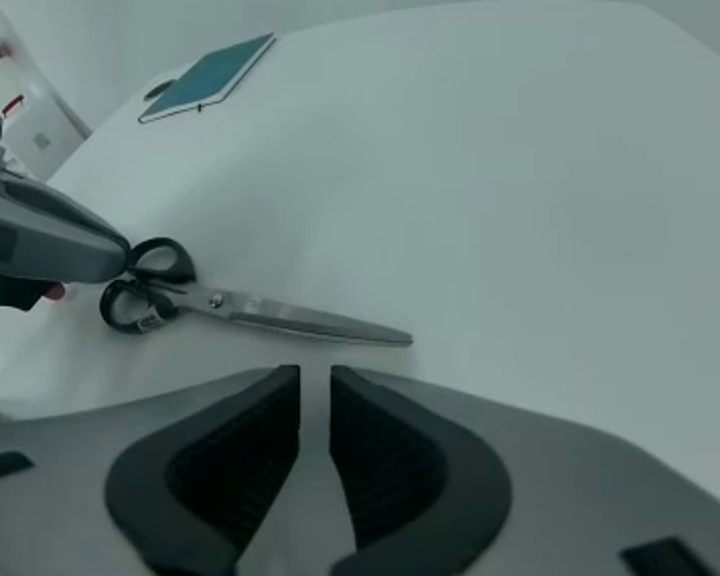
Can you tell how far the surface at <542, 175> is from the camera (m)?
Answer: 0.158 m.
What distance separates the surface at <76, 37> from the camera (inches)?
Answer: 19.5 in.
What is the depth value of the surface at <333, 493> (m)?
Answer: 0.109 m.
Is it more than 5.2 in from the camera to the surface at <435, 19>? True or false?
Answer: True.
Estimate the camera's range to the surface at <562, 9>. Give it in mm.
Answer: 268 mm.
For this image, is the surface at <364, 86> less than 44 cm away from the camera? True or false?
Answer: True.
